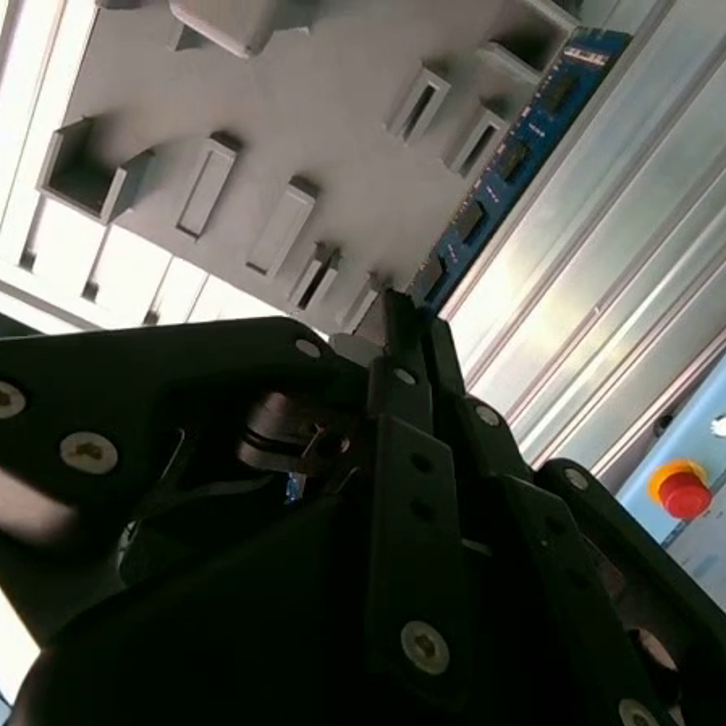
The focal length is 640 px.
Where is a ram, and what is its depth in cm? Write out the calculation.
Location: (526, 146)
Endpoints: (417, 297), (606, 31)
Apparent span = sqrt((606 - 417)^2 + (297 - 31)^2) = 326 px
Actual span: about 7.4 cm
Depth = focal length * actual span / apparent span = 640 * 7.4 / 326 = 14.5 cm
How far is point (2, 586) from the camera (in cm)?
6.7
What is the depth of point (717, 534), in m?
0.443
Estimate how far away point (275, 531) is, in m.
0.081
